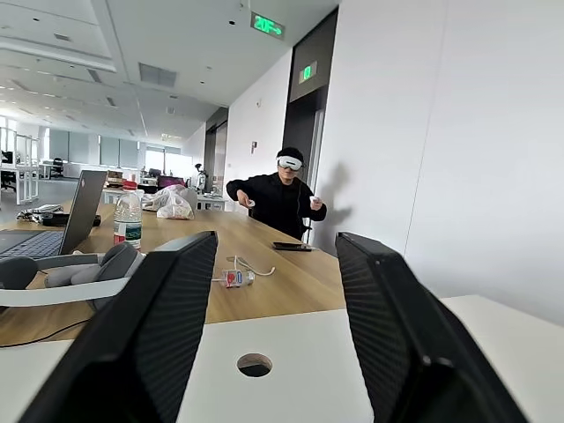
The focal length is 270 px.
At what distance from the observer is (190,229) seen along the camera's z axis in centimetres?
121.1

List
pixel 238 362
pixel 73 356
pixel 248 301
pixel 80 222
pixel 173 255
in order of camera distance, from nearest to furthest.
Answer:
pixel 73 356 < pixel 173 255 < pixel 238 362 < pixel 248 301 < pixel 80 222

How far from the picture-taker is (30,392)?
0.277 metres

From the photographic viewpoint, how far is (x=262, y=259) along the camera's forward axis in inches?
34.97

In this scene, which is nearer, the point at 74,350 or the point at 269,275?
the point at 74,350

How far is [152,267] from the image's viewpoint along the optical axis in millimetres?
68

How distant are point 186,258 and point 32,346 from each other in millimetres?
437

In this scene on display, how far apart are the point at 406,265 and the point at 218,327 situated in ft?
1.465

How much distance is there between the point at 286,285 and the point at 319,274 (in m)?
0.167

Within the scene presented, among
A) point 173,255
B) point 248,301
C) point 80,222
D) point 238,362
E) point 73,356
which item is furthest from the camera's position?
point 80,222

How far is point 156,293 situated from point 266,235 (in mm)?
1243

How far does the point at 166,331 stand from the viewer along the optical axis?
0.063 m

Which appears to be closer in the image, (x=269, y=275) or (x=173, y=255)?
(x=173, y=255)

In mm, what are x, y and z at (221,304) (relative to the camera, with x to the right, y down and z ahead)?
(-128, 160, 543)

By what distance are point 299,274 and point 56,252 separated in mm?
679

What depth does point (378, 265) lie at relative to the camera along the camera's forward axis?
68 mm

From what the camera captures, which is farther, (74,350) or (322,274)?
(322,274)

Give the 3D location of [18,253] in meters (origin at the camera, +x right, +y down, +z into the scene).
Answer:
(-0.695, 0.071, 0.689)

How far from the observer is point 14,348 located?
339 mm

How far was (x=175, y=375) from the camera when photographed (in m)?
0.068

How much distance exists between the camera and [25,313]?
41.9cm

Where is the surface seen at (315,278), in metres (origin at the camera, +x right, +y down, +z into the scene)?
(0.089, 0.151, 0.774)

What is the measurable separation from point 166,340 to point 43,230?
1181 mm
